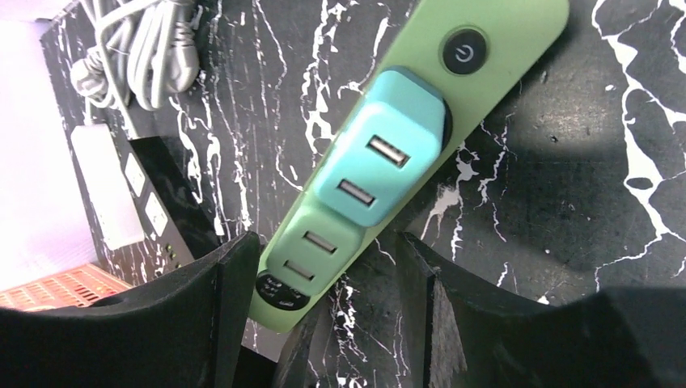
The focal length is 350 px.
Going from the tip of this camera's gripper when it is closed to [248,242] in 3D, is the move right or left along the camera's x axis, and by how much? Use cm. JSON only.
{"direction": "left", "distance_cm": 2.8}

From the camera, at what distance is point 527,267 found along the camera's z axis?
0.163 metres

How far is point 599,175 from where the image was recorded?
0.453 feet

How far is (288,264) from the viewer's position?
15.5cm

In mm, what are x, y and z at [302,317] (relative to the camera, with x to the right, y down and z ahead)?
(-27, 79, 232)

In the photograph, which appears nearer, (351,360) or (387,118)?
(387,118)

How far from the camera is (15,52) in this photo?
0.544 metres

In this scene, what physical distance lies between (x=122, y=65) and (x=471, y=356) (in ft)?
1.342

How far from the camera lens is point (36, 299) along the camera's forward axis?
0.519 metres

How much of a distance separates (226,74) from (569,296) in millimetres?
264

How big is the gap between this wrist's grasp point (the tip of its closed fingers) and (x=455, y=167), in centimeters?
7.6

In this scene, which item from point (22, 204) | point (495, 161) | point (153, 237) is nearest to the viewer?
point (495, 161)

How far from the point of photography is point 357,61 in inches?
7.70

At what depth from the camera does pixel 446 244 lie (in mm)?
186

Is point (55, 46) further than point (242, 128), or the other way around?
point (55, 46)

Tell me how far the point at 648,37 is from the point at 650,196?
0.186 feet

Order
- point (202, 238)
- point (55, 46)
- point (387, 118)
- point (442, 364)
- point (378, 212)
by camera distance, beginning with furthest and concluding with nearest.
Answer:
1. point (55, 46)
2. point (202, 238)
3. point (378, 212)
4. point (387, 118)
5. point (442, 364)

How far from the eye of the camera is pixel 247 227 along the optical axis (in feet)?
0.984

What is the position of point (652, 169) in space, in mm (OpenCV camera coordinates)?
(114, -10, 127)

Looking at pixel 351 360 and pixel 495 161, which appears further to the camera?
pixel 351 360

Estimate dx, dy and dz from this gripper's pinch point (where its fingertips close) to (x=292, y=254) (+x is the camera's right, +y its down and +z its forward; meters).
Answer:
(-0.014, 0.007, 0.001)

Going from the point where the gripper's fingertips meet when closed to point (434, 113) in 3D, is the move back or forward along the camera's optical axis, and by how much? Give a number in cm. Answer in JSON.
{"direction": "back", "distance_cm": 3.8}

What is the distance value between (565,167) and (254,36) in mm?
208

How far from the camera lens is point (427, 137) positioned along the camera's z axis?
10.4 cm

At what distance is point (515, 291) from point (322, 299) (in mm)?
138

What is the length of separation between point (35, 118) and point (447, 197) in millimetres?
692

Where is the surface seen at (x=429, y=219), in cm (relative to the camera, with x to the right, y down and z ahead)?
(4.7, 1.2, 19.0)
